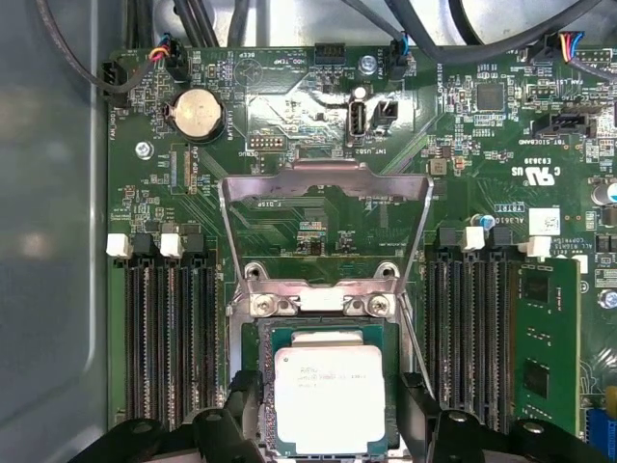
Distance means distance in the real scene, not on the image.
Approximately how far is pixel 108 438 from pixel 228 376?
6.8cm

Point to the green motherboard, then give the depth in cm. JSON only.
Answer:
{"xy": [463, 135], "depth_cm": 16.0}

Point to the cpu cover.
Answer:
[329, 180]

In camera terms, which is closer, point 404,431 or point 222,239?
point 404,431

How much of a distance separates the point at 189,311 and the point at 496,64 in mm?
166

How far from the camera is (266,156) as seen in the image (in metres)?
0.16

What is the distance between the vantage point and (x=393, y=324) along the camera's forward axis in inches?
6.22

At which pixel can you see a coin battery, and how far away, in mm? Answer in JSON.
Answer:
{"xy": [199, 114], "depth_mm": 156}

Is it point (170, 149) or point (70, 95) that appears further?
point (170, 149)

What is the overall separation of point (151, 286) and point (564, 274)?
0.509 ft

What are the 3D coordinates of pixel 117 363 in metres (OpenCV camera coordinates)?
(-0.079, 0.053, 0.159)

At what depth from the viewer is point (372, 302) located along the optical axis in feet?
0.51

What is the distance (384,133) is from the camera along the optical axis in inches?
6.32

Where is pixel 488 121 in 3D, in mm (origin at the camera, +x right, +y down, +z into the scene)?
(77, -48, 160)

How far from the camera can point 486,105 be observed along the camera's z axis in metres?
0.16

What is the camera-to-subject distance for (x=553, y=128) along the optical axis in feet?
0.51

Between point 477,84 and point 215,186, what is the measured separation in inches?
4.68

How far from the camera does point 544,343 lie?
5.40 inches

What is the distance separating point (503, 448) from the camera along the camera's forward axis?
0.10 m

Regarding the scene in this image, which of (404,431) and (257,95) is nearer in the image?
(404,431)
